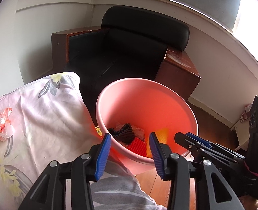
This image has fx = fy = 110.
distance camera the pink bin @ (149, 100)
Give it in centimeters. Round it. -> The pink bin @ (149, 100) has a depth from the camera of 33 centimeters.
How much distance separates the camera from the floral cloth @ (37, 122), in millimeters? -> In this image, the depth of the floral cloth @ (37, 122) is roughly 169 millimeters.
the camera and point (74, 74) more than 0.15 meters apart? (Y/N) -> Y.
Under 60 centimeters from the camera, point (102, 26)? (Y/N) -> N.
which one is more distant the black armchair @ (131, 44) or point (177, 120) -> Comparing the black armchair @ (131, 44) with point (177, 120), the object at greater depth is the black armchair @ (131, 44).
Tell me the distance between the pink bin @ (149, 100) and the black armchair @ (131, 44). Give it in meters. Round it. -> The distance of the pink bin @ (149, 100) from the black armchair @ (131, 44) is about 0.71 meters.
